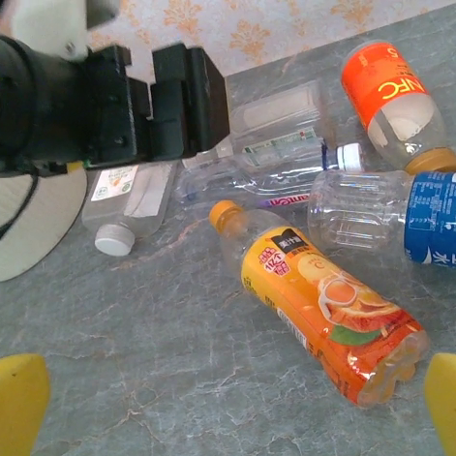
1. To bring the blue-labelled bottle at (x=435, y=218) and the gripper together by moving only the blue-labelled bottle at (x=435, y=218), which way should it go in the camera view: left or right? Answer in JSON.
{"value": "left"}
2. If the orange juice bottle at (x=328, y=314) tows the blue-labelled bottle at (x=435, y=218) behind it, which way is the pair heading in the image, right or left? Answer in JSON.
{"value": "left"}
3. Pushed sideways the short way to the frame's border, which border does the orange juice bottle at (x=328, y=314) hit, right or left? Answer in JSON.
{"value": "right"}
